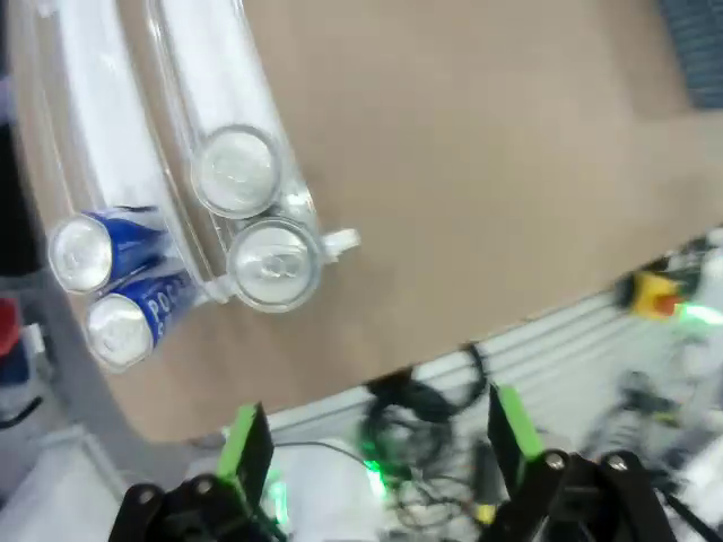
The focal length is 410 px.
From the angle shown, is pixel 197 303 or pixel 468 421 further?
pixel 468 421

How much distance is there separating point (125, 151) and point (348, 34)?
237mm

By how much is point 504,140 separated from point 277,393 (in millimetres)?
352

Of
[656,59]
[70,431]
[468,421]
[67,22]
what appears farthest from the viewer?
[70,431]

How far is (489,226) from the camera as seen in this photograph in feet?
1.332

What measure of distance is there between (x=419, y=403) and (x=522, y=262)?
26.1 centimetres

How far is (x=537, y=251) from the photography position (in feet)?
1.380

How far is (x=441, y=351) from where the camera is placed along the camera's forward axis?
0.425 metres

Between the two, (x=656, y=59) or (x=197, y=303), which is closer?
(x=197, y=303)

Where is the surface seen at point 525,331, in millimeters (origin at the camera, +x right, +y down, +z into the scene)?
(253, 83, 599)

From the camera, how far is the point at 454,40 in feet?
1.191

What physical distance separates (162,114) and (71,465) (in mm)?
1540

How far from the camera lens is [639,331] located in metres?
0.637

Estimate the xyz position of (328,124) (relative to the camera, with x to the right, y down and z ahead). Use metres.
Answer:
(-0.032, -0.141, 0.361)

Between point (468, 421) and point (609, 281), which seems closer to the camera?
point (609, 281)

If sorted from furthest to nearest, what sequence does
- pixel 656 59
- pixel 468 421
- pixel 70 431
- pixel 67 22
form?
1. pixel 70 431
2. pixel 468 421
3. pixel 656 59
4. pixel 67 22

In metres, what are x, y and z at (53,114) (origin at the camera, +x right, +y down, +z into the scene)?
(-0.309, -0.163, 0.303)

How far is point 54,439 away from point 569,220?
1918 millimetres

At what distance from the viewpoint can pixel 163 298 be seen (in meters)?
0.266

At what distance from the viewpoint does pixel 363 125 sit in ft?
1.203

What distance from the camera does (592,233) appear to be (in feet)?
1.408

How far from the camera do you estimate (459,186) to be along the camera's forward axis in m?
0.393

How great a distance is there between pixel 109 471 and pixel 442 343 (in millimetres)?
1625
